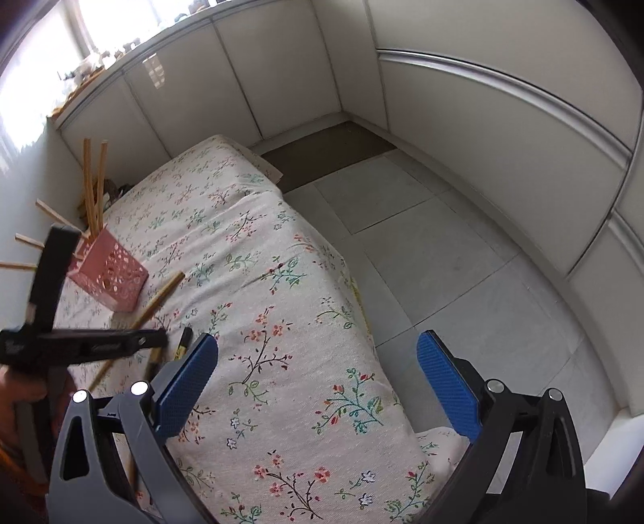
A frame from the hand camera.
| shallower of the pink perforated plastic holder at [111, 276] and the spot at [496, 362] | The pink perforated plastic holder at [111, 276] |
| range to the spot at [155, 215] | 394mm |
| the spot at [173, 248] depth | 308mm |
